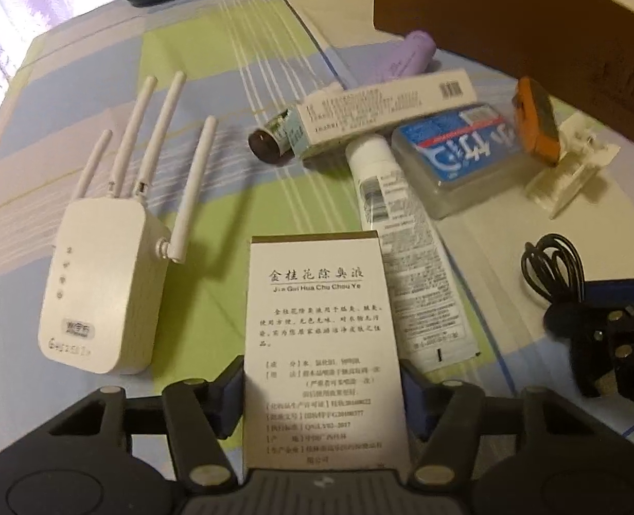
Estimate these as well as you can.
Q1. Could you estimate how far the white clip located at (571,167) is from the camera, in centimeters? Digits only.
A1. 20.0

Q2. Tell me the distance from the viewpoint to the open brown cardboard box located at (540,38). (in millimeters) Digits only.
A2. 241

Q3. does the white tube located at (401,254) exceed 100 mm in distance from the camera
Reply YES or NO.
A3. YES

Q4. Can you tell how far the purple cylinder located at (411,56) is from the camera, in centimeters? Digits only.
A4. 26.5

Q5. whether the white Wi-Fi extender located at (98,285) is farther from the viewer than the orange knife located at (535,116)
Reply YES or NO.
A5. NO

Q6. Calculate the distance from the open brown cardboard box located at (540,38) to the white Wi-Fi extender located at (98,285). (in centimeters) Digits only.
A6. 35.6

